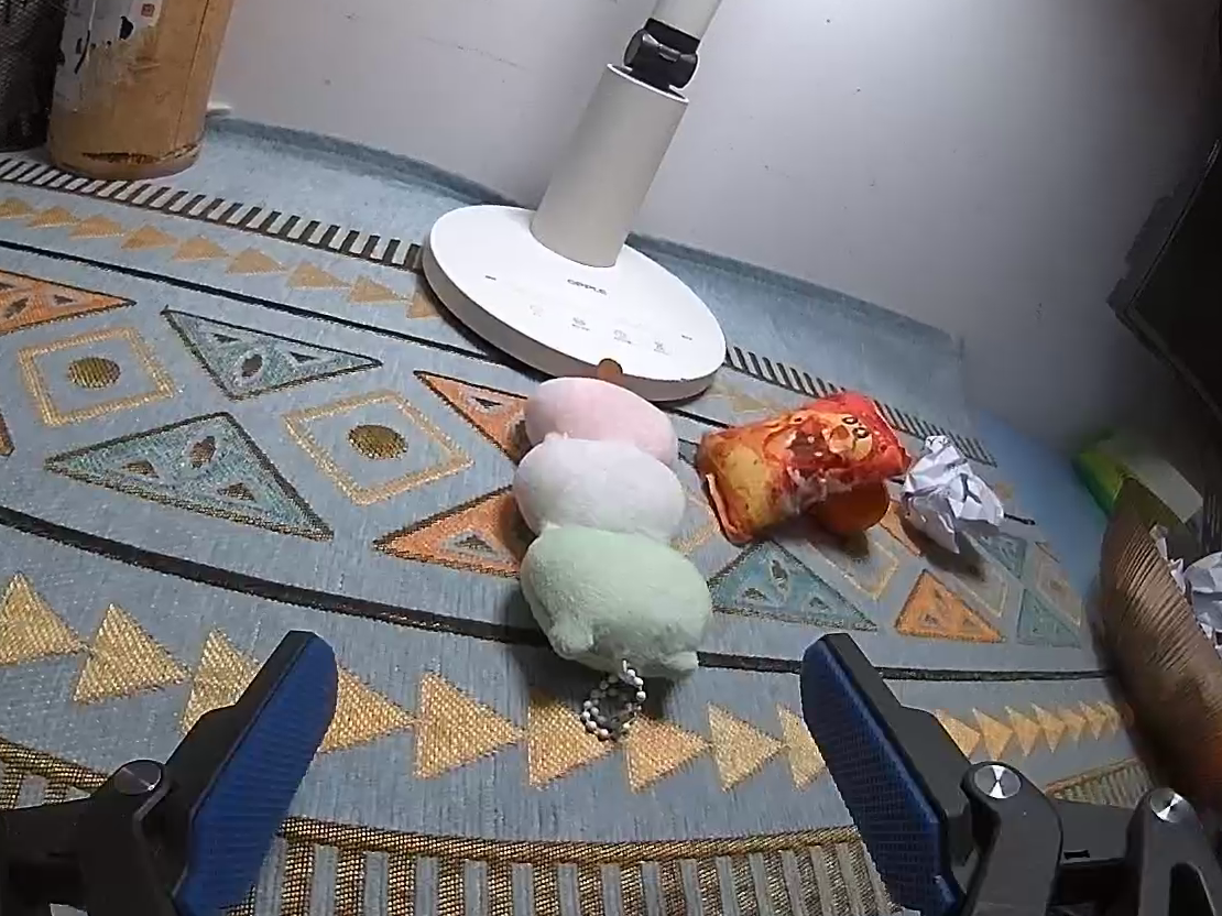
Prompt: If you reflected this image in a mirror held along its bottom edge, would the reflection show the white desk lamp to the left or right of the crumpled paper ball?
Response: left

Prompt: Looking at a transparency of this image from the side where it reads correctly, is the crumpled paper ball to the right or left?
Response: right

